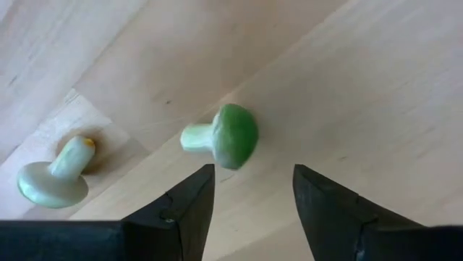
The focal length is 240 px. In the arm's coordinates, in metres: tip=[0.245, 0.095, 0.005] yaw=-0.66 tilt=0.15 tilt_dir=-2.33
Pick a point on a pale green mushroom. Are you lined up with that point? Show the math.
Pale green mushroom: pixel (52, 184)
Where the gripper would land: (253, 155)
Error right in the image ≈ -0.100 m
Error up in the image ≈ -0.007 m
Image right, in the arm's axes = (cos(yaw), sin(yaw)) = (cos(-0.66), sin(-0.66)) = (0.790, -0.613)
Image up, in the arm's axes = (-sin(yaw), cos(yaw)) = (0.613, 0.790)
Move = error right × image right + error up × image up = -0.100 × (0.790, -0.613) + (-0.007) × (0.613, 0.790) = (-0.083, 0.056) m
New position = tip + move = (0.245, 0.095) + (-0.083, 0.056) = (0.162, 0.151) m
Length of the move = √((-0.083)² + 0.056²) = 0.100 m
Lined up (within 0.02 m)? 0.100 ≥ 0.02, so no
